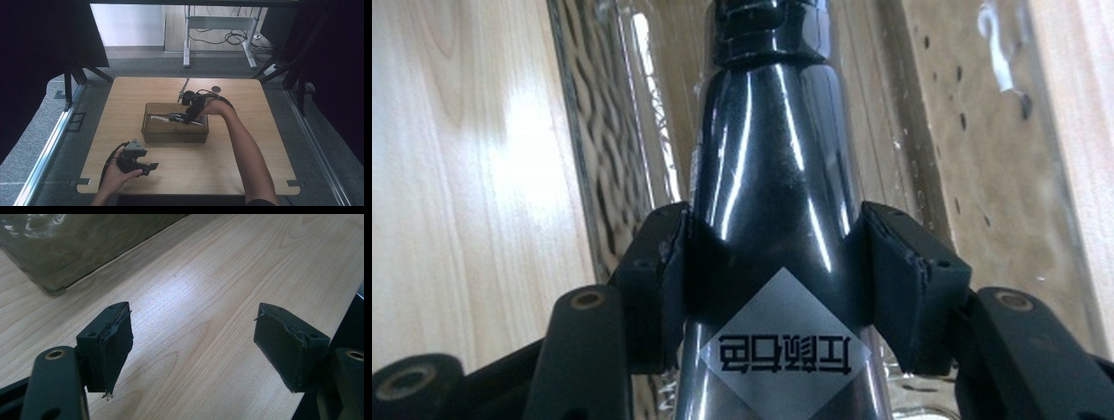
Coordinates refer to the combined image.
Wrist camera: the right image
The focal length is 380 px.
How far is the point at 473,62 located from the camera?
0.686 ft

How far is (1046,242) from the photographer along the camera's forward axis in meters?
0.188

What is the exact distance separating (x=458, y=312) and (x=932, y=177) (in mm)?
262

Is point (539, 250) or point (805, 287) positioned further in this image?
point (539, 250)

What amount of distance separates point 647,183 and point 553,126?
61 millimetres

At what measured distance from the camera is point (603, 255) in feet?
0.662

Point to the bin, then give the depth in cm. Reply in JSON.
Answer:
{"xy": [975, 132], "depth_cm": 19.1}

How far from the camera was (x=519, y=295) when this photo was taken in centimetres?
20.4

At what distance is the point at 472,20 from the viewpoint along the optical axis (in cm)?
21.0

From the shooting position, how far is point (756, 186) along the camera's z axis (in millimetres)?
83

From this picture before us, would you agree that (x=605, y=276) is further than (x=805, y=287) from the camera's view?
Yes

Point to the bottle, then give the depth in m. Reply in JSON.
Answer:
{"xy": [775, 158], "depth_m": 0.083}

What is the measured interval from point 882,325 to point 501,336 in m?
0.206

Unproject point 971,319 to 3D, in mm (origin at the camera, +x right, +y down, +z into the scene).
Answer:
(41, 20, 67)

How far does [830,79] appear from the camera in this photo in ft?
0.284

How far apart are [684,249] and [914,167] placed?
14.9 cm

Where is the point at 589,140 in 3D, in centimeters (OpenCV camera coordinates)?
(-8.2, -3.7, 20.4)

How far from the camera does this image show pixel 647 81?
0.202 metres
